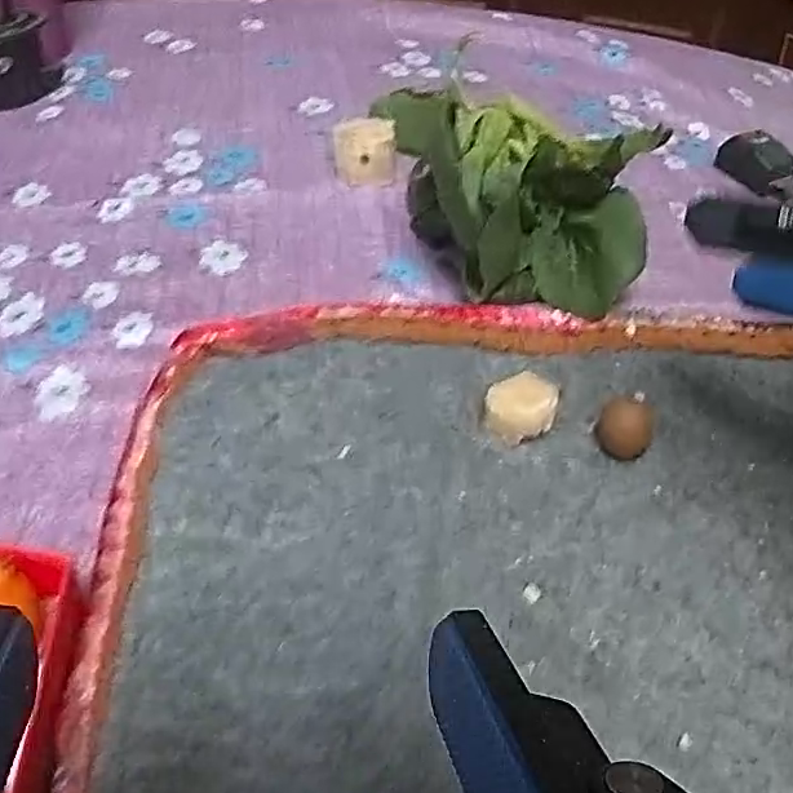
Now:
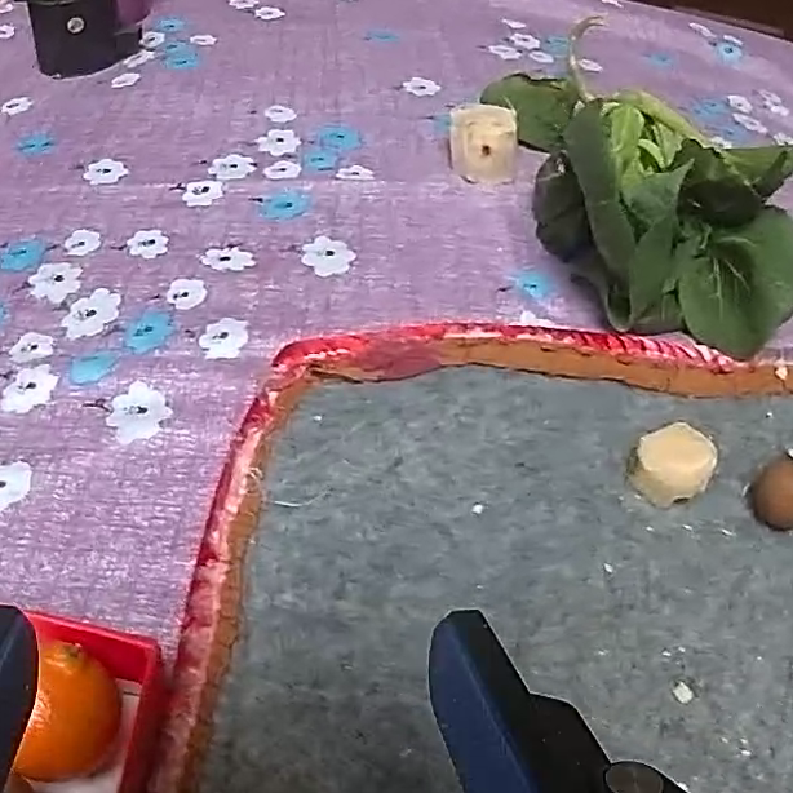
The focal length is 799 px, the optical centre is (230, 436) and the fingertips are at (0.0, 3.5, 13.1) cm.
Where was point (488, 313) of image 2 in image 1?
[360, 295]
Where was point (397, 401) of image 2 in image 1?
[273, 368]
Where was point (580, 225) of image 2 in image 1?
[443, 215]
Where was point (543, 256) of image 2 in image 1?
[414, 244]
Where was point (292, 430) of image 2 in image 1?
[186, 396]
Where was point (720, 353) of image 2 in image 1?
[571, 316]
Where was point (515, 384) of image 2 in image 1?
[378, 350]
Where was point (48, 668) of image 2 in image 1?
out of view
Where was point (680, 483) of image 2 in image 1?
[526, 423]
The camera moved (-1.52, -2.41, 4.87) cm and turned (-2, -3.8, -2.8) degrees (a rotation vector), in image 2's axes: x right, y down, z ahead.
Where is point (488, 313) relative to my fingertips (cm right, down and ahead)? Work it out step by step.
Match in image 1: (360, 295)
Lens distortion: too large to triangulate
Estimated depth ~ 29.8 cm
Right of the camera ~ 10.1 cm
Down from the camera ~ -4.8 cm
Offset = (right, down, depth) - fingertips = (10.1, -4.8, 29.8) - (0.0, 3.5, 13.1) = (10.1, -8.3, 16.7) cm
Between the fingers? no
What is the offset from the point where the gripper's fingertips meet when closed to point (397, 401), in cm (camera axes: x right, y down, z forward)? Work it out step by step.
Match in image 1: (273, 368)
Lens distortion: small
Corrected for the turn = (273, 368) rotated by (2, 3.8, 2.8) degrees = (331, 343)
Shift in x = 331 - 397 = -66 px
Pixels from centre = 331 - 230 = 101 px
Depth = (focal length * move right - pixels from centre * move ahead) / shift = (799 * (-1.52) - 101 * 4.87) / (-66) = (-1214.48 - 491.87) / (-66) = -1706.35 / (-66) = 25.9 cm
Right of the camera = (x - centre x) * depth / focal length = (397 - 230) * 25.9 / 799 = 5.4 cm
Down from the camera = (y - centre y) * depth / focal length = (401 - 436) * 25.9 / 799 = -1.1 cm
Offset = (right, down, depth) - fingertips = (5.4, -1.1, 25.9) - (0.0, 3.5, 13.1) = (5.4, -4.6, 12.8) cm
Between the fingers? no
